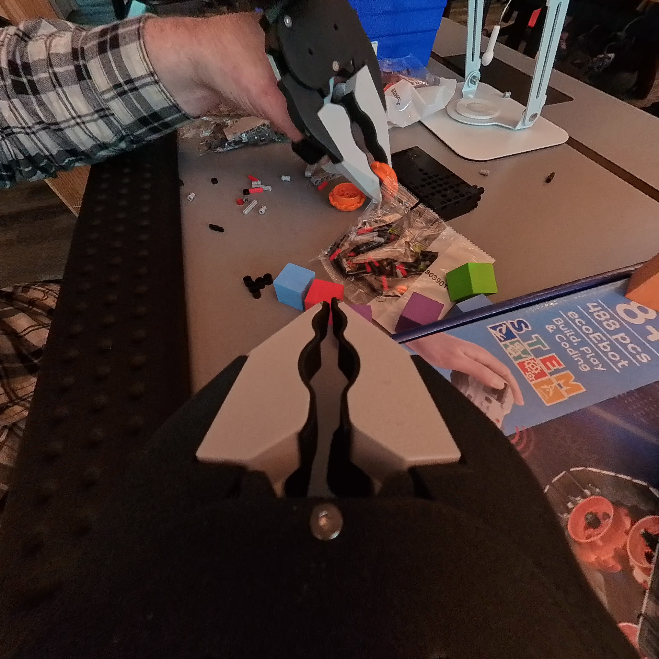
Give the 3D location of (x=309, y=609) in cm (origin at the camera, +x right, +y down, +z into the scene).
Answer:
(-0.3, 4.0, 4.0)

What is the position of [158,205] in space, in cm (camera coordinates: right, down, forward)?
(-17.4, -12.6, 28.1)

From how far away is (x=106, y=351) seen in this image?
19.5cm

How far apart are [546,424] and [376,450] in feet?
0.355

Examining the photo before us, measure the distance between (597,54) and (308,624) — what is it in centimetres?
239.3

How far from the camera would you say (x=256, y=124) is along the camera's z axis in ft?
1.208

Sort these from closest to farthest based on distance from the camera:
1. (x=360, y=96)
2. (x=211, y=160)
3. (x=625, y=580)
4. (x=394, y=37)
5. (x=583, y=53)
(x=625, y=580), (x=360, y=96), (x=211, y=160), (x=394, y=37), (x=583, y=53)

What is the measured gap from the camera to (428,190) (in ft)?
0.926

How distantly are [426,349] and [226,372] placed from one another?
0.345 feet

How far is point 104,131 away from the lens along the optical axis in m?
0.275

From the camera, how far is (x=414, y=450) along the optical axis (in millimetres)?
65

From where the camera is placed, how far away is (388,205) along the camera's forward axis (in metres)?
0.266

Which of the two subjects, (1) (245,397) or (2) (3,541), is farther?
(2) (3,541)

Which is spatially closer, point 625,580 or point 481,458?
point 481,458

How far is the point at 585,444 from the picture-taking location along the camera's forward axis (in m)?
0.122

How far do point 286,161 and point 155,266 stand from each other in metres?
0.226

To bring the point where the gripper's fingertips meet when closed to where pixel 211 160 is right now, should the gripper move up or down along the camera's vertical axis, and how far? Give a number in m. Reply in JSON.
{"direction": "up", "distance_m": 0.208}

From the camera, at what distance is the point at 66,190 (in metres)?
0.688

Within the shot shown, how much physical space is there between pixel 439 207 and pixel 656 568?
0.267 metres

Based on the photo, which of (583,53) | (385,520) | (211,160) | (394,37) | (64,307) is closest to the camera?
(385,520)

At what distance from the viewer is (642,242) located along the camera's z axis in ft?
0.889

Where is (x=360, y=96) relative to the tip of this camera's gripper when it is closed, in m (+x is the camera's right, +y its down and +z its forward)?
(0.026, -0.185, 0.084)

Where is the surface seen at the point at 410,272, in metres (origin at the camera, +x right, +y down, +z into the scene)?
(0.072, -0.051, 0.246)

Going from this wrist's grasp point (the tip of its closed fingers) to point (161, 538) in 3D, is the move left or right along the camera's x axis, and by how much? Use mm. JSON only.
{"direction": "left", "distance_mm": 29}

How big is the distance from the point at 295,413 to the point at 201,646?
4.3 centimetres

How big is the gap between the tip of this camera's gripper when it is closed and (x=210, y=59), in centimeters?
24.0

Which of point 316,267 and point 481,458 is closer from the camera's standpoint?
point 481,458
